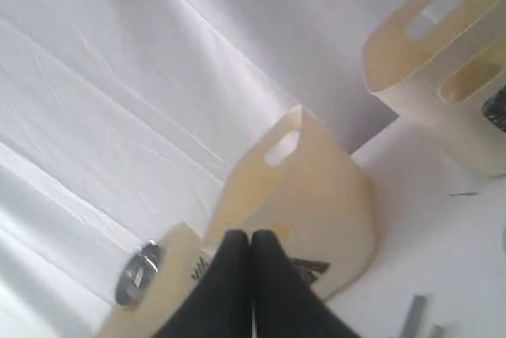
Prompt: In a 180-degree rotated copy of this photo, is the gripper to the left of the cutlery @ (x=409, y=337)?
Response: no

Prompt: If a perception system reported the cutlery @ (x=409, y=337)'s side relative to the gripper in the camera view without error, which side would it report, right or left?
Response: right

